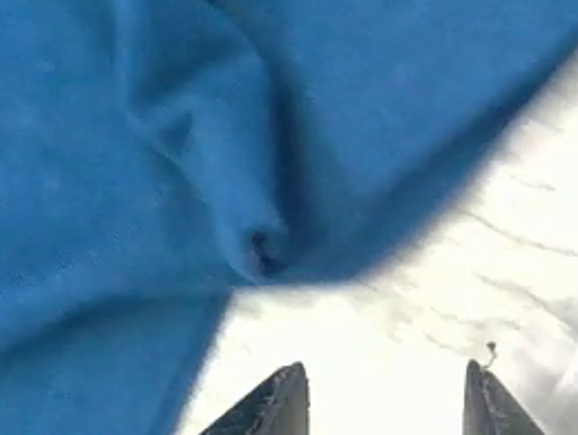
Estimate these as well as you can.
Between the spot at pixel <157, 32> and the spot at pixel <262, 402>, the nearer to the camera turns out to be the spot at pixel <262, 402>.
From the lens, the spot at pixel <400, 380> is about 19.5 cm away.
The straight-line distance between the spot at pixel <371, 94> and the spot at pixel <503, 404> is 8.1 cm.
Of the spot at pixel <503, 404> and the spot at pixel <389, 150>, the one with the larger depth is the spot at pixel <389, 150>.
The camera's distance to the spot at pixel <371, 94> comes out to 18.1 cm.
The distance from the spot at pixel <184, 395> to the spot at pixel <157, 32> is 7.9 cm.
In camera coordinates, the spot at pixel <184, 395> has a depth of 20.1 cm.
